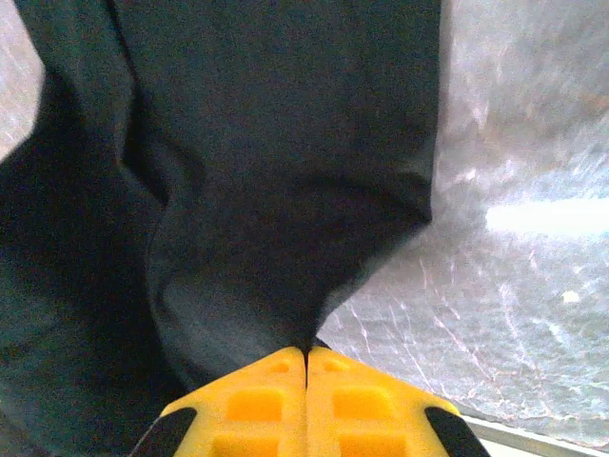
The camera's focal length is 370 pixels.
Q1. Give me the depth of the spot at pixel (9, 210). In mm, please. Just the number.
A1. 220

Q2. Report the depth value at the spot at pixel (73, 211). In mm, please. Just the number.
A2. 244

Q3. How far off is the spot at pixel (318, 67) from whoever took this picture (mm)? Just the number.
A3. 141

